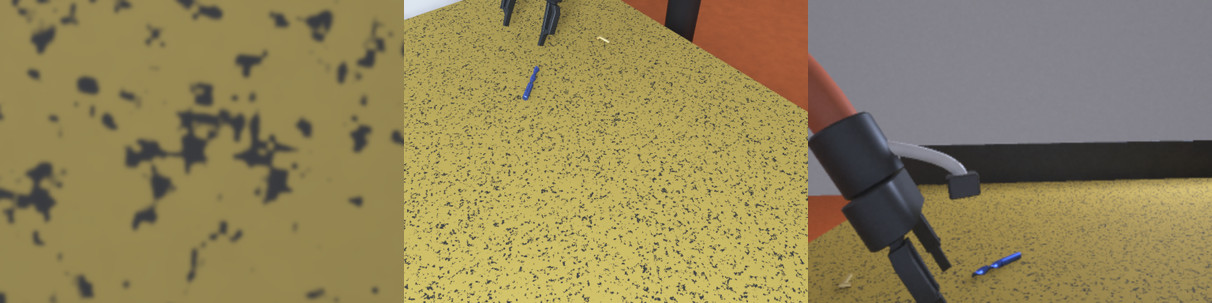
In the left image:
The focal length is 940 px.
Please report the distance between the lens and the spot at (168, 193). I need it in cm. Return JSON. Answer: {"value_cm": 13}
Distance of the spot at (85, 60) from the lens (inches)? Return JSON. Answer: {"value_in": 5}
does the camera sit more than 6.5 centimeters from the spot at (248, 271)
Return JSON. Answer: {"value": true}
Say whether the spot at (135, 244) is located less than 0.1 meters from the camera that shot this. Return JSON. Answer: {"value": false}
